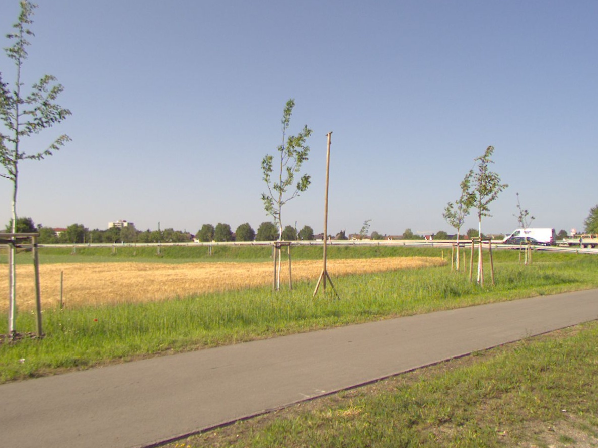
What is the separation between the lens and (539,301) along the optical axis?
13.6 meters

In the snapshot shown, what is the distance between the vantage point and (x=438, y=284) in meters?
15.4

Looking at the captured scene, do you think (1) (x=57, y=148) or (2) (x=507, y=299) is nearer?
(1) (x=57, y=148)

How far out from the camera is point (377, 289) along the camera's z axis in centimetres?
1525

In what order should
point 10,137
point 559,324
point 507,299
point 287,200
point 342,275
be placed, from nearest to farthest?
point 10,137 → point 559,324 → point 507,299 → point 287,200 → point 342,275

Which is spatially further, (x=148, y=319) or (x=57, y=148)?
(x=148, y=319)

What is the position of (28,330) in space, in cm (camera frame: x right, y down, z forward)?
(-523, 198, 938)

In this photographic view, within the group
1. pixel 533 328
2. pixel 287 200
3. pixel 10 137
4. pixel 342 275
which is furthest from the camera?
pixel 342 275

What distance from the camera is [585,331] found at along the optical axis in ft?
28.1

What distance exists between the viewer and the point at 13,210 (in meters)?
8.34

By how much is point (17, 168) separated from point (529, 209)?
116 feet

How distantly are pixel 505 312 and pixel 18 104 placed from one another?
10645 mm

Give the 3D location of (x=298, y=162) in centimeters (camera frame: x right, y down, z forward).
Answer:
(-4, -206, 1737)

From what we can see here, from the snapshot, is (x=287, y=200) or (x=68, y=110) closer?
(x=68, y=110)

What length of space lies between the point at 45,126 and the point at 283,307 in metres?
6.19

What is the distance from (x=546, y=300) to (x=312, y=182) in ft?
26.6

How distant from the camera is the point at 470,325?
9806 mm

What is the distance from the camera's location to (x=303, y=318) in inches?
426

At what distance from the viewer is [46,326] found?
900cm

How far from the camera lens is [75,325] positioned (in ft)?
30.0

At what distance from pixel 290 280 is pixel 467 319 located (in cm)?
1252

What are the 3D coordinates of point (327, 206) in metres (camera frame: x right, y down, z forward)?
(0.79, -0.45, 13.71)

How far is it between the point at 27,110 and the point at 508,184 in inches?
644
